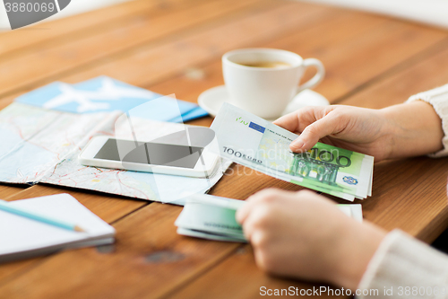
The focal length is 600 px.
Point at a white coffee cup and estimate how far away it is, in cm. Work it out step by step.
Location: (266, 80)
Edge pixels: (224, 81), (323, 75)
Apparent span = sqrt((323 - 224)^2 + (81 - 75)^2) = 99 px
Actual span: about 10.5 cm
Distance = focal length * actual span / apparent span = 600 * 10.5 / 99 = 63.6 cm
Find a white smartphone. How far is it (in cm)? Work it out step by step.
Location: (148, 157)
Edge pixels: (81, 152), (216, 164)
Apparent span = sqrt((216 - 81)^2 + (164 - 152)^2) = 136 px
Actual span: about 12.2 cm
Distance = focal length * actual span / apparent span = 600 * 12.2 / 136 = 53.8 cm
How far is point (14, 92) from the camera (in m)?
0.69
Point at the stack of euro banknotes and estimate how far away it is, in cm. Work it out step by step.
Location: (223, 217)
Edge pixels: (176, 219), (361, 212)
Apparent span = sqrt((361 - 176)^2 + (219 - 212)^2) = 185 px
Actual span: about 14.5 cm
Distance = focal length * actual span / apparent span = 600 * 14.5 / 185 = 47.0 cm
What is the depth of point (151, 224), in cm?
48.2
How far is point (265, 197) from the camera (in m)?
0.45
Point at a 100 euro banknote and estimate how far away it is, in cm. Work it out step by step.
Location: (289, 164)
Edge pixels: (211, 127), (370, 186)
Apparent span = sqrt((370 - 211)^2 + (186 - 127)^2) = 170 px
Actual span: about 15.0 cm
Distance = focal length * actual span / apparent span = 600 * 15.0 / 170 = 52.9 cm
